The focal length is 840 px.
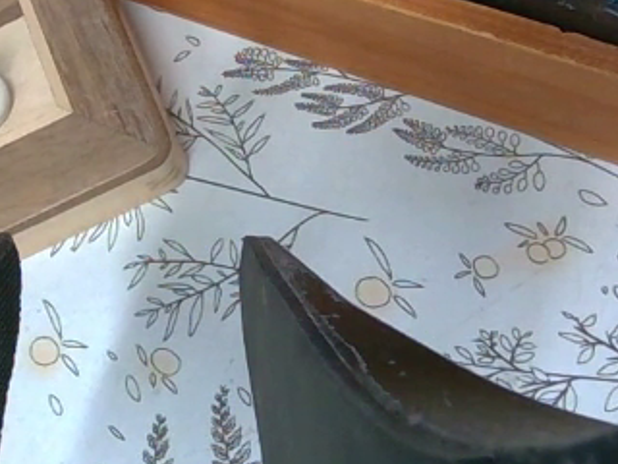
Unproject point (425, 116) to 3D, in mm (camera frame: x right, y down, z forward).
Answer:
(29, -31, 228)

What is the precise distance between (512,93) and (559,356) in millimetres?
63

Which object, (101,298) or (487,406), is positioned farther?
(101,298)

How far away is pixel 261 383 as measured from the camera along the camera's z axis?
127 millimetres

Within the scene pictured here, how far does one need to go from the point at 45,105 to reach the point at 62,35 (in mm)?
20

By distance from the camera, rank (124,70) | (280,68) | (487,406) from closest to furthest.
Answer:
(487,406)
(124,70)
(280,68)

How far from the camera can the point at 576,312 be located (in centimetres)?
21.6

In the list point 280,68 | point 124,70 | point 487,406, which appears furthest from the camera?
point 280,68

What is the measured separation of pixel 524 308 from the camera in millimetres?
217

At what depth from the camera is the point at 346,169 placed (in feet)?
0.744

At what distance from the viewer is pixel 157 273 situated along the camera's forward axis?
224 millimetres

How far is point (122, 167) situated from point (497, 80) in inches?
3.55

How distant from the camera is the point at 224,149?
0.755 ft

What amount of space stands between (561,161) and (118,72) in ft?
0.371

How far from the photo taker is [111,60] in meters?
0.210

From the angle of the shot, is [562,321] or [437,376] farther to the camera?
[562,321]

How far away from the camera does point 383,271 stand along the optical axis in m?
0.221

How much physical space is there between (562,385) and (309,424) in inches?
5.20

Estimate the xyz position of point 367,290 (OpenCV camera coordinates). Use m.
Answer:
(0.014, 0.014, 0.220)

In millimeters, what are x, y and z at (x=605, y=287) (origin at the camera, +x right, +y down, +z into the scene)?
(68, 12, 217)

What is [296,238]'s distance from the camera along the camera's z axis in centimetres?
22.4

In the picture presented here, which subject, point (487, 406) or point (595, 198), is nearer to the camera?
point (487, 406)

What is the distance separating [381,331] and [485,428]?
1.30 inches
